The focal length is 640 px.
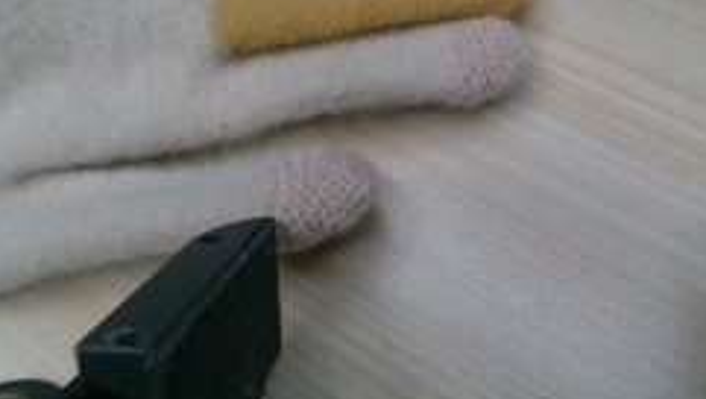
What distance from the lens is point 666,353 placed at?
0.319 ft

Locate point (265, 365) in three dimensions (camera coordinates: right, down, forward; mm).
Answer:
(-12, 23, 90)

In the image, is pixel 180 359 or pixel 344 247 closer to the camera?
pixel 180 359

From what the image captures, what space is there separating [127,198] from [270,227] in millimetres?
37

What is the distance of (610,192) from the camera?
0.372 feet

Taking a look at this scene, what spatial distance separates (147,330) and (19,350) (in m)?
0.060

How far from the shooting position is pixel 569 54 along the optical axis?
0.429 ft

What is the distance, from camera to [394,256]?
113 millimetres

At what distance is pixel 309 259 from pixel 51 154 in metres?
0.048

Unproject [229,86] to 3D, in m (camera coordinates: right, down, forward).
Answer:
(-0.022, -0.021, 0.121)

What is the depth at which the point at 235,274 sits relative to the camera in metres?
0.078

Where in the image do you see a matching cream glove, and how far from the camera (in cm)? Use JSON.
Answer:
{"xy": [51, 48], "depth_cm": 12.2}

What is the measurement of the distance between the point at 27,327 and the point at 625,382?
10.0cm

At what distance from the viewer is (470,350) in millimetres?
103

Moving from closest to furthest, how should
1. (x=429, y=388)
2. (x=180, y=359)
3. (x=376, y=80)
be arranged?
(x=180, y=359) < (x=429, y=388) < (x=376, y=80)

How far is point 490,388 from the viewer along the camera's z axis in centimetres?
9.9

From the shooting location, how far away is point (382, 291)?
11.0 cm

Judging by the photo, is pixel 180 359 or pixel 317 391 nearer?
pixel 180 359
